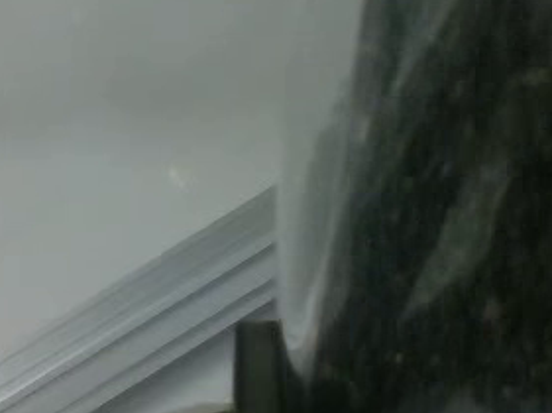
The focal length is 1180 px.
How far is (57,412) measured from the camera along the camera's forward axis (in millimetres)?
900

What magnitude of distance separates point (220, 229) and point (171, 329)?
0.283 ft

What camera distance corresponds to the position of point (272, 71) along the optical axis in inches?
45.58

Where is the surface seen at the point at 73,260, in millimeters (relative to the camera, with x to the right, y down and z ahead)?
(-178, 48, 1046)

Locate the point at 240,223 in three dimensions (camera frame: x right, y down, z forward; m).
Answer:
(-0.027, 0.013, 0.920)

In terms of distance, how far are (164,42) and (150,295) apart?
419mm

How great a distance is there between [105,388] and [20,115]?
0.420 m

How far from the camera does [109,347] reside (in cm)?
90.0

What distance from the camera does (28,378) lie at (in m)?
0.900

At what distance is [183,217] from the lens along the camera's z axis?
104.9 centimetres

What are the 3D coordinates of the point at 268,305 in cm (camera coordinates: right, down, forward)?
(-0.6, 7.6, 90.9)

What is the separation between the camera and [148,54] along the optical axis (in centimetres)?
123.7

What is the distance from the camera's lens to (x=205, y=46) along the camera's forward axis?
1221mm

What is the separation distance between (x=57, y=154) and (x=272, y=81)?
0.222m

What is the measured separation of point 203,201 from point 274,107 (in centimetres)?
12.7

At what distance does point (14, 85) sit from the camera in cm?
126.5

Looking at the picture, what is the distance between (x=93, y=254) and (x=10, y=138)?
0.218m

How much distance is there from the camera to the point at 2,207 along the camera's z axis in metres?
1.123
